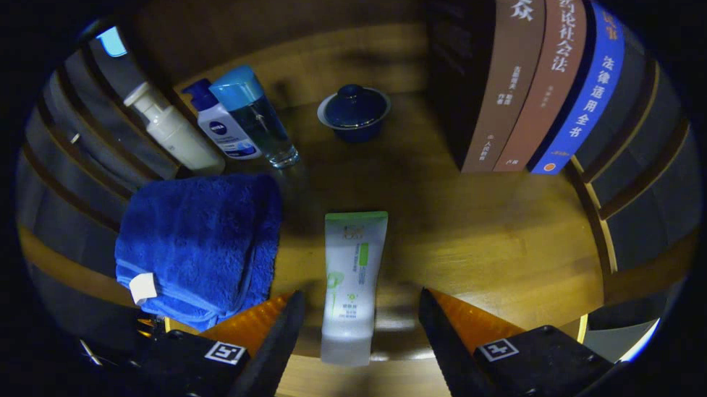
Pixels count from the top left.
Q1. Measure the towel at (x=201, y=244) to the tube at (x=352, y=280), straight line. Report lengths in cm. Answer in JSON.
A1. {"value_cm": 12.9}

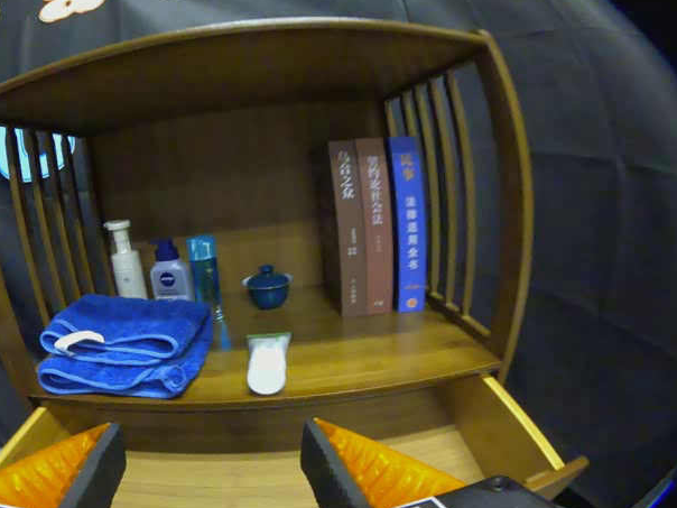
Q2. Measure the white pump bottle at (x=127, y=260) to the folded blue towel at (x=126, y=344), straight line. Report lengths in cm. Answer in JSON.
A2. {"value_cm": 19.2}

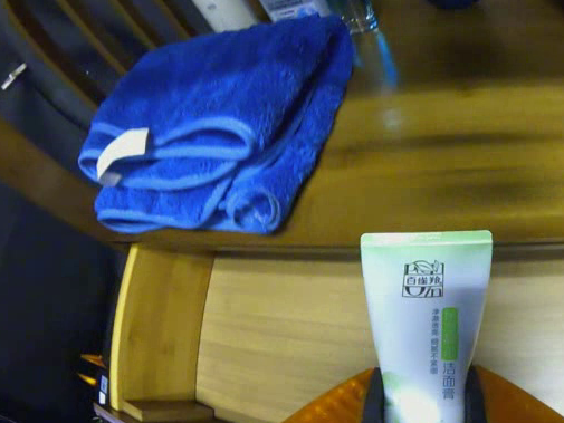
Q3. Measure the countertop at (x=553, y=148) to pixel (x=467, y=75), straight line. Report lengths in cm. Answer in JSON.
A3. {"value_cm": 9.1}

